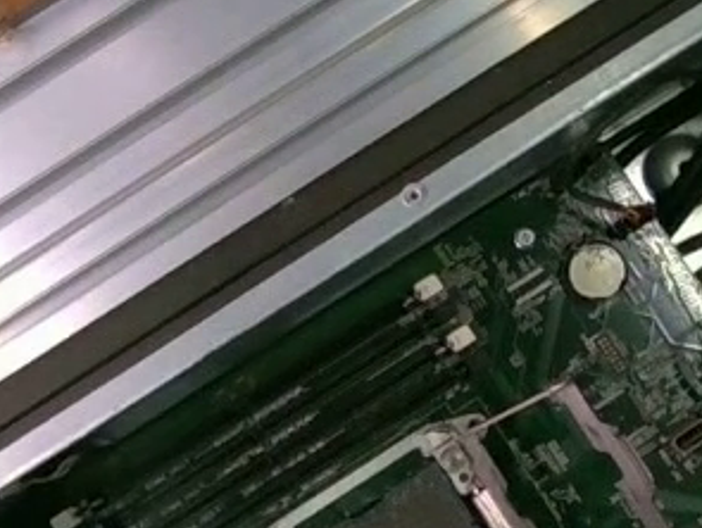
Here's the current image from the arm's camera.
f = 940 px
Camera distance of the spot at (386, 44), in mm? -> 373
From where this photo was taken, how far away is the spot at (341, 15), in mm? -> 376
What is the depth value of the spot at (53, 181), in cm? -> 37.6
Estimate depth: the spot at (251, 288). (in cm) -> 19.1
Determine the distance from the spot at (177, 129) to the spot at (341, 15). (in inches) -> 3.1
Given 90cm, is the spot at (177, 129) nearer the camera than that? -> Yes
